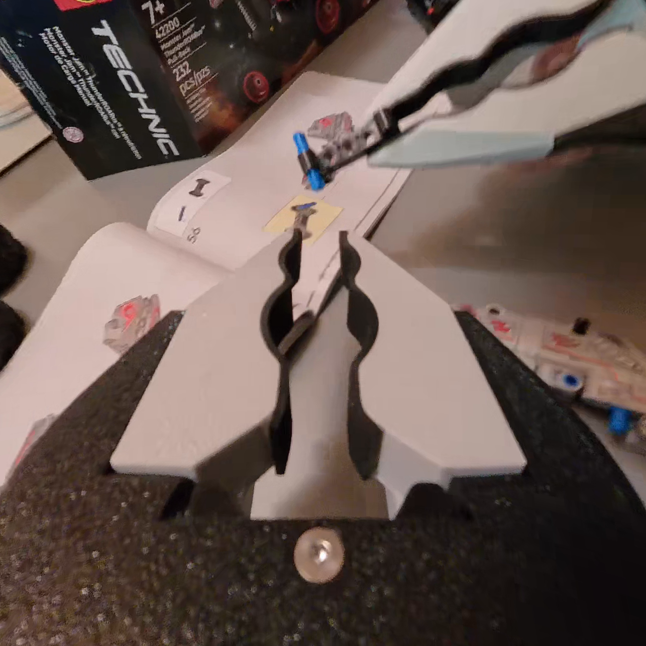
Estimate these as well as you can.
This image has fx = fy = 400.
**Tell me by how much point column 285, row 299 is farther from the camera than point column 479, row 481. A rough figure will do. Say it as you would aloud.**
Four centimetres.

**Tell me by how much point column 452, row 244 is farther from the camera than point column 509, row 35. A rough figure will do. Say it as you would aloud.**
Eight centimetres.

**Tell me by how much point column 443, row 210 is farther from the camera than point column 261, row 302. A rough figure will do. Say it as you would aloud.**
Thirteen centimetres.

**What's the range from the camera to point column 210, row 187? A rough figure will do. Say it as you would aloud.**
Twenty-five centimetres.

**Distance between point column 509, row 35 and point column 443, row 210 please
A rough figure will do. Say it as you would aloud.**
Ten centimetres.

**Point column 261, row 302 is how far from point column 452, row 244? A rough figure will do. Say it as you would aloud.**
Fifteen centimetres.

